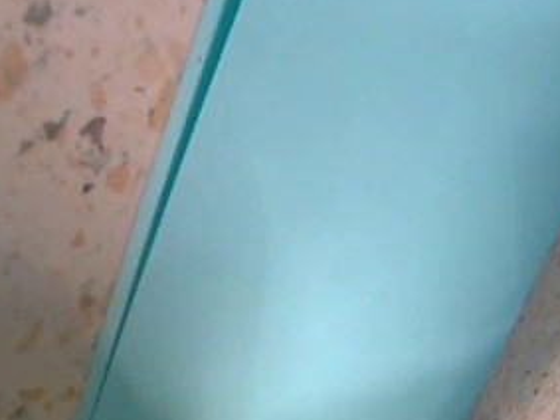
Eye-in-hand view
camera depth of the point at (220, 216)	7 cm
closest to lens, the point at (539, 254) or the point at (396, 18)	the point at (396, 18)
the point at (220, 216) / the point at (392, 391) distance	6 cm
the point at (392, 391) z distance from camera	13 cm
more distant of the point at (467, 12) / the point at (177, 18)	the point at (467, 12)
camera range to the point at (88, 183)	6 cm
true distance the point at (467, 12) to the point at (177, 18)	5 cm
